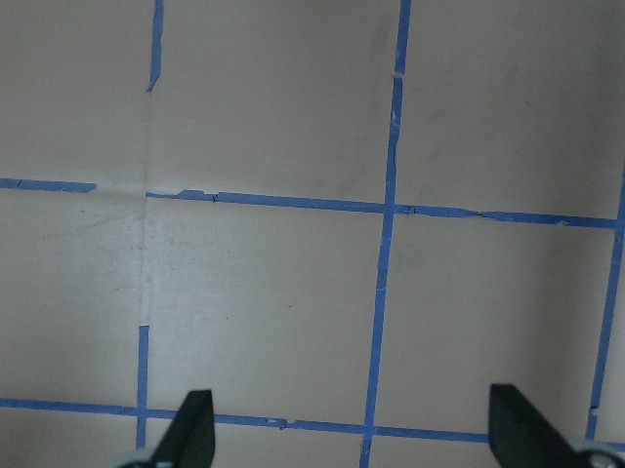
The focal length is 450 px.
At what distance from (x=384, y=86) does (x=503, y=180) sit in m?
0.15

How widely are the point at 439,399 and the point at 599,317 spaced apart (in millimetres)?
187

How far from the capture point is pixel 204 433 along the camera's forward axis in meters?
0.13

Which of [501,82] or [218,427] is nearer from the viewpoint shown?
[501,82]

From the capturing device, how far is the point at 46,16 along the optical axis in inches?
17.85

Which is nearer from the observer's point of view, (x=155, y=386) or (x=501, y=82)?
(x=501, y=82)

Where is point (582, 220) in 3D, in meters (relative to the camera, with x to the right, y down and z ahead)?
(0.275, -0.014, 0.464)

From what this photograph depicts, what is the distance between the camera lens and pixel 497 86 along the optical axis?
1.486 feet

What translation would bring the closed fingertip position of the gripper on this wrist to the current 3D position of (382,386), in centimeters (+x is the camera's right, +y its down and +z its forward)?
(6.1, 10.6, 32.5)

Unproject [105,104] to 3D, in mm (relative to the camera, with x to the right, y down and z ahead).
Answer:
(-212, -132, 461)

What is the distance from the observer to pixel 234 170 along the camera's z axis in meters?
0.47

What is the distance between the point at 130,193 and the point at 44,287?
13.8cm

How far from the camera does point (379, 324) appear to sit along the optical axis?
47.9 cm

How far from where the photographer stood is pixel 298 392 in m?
0.49

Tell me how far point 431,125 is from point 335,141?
98 millimetres

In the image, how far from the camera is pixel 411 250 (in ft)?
1.54

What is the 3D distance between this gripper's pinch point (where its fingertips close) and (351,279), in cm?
31.6

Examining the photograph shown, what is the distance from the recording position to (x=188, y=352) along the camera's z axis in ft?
1.59

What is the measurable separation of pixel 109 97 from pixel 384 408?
0.43 meters

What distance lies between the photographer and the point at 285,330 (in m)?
0.48

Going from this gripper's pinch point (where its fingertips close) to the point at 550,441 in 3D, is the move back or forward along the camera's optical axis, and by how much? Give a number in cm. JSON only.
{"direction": "back", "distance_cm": 5.0}

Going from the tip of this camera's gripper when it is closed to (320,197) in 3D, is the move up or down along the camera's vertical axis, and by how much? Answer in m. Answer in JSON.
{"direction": "up", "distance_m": 0.095}

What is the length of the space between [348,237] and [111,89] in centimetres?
28.4

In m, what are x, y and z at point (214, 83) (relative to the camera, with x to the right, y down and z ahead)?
(-0.101, -0.152, 0.457)
